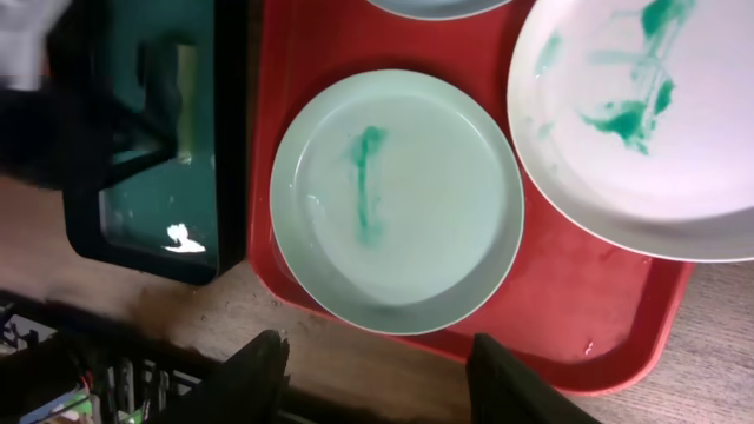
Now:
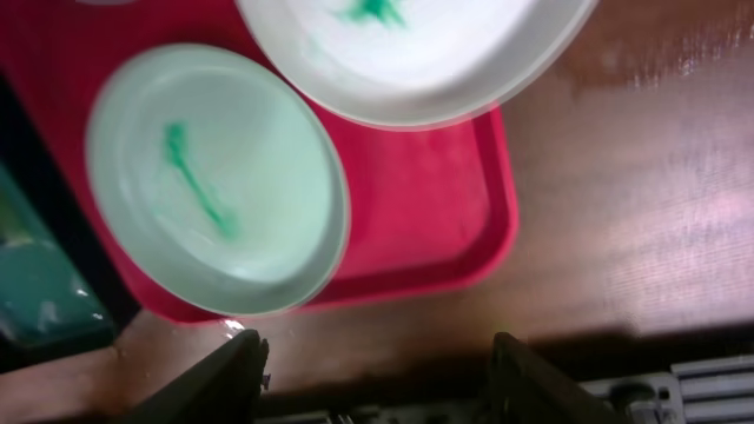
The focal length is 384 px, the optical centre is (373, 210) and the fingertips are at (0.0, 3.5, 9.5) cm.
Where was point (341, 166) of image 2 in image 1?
[520, 240]
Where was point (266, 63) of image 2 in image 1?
[504, 125]
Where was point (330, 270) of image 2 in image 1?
[452, 323]
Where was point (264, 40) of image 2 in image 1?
[511, 108]
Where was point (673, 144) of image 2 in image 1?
out of view
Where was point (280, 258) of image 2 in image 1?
[400, 286]
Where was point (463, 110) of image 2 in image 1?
[658, 248]
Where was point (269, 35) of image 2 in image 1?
[516, 106]
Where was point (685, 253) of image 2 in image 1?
out of view
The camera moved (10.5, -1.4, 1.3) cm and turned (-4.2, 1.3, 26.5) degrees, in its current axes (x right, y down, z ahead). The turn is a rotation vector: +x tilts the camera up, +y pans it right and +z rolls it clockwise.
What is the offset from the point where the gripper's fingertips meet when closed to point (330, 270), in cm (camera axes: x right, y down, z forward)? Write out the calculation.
Match in image 1: (452, 323)
Lens distortion: small
Without the rotation = (452, 323) rotated by (4.2, -1.3, -26.5) degrees = (477, 250)
Disparity in x = 477 − 330 = 147 px
Pixels from centre = 477 − 373 = 104 px
Depth = (focal length × move right − pixels from centre × move ahead) ÷ disparity = (384 × 10.5 − 104 × 1.3) ÷ 147 = (4032 − 135.2) ÷ 147 = 3896.8 ÷ 147 = 26.5 cm
Right of the camera = (x − centre x) × depth ÷ focal length = (330 − 373) × 26.5 ÷ 384 = -3.0 cm
Down from the camera = (y − centre y) × depth ÷ focal length = (270 − 210) × 26.5 ÷ 384 = 4.1 cm
Offset = (right, down, depth) − fingertips = (-3.0, 4.1, 26.5) − (0.0, 3.5, 9.5) = (-3.0, 0.6, 17.0) cm
If I closed now, would that point be between the fingertips? no
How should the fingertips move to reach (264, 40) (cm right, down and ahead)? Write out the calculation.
Match in image 1: (511, 108)
Lens distortion: small
Without the rotation = (511, 108) rotated by (4.2, -1.3, -26.5) degrees = (438, 28)
Disparity in x = 438 − 264 = 174 px
Pixels from centre = 438 − 373 = 65 px
Depth = (focal length × move right − pixels from centre × move ahead) ÷ disparity = (384 × 10.5 − 65 × 1.3) ÷ 174 = (4032 − 84.5) ÷ 174 = 3947.5 ÷ 174 = 22.7 cm
Right of the camera = (x − centre x) × depth ÷ focal length = (264 − 373) × 22.7 ÷ 384 = -6.4 cm
Down from the camera = (y − centre y) × depth ÷ focal length = (40 − 210) × 22.7 ÷ 384 = -10.0 cm
Offset = (right, down, depth) − fingertips = (-6.4, -10.0, 22.7) − (0.0, 3.5, 9.5) = (-6.4, -13.5, 13.2) cm
If I closed now, would that point be between the fingertips? no
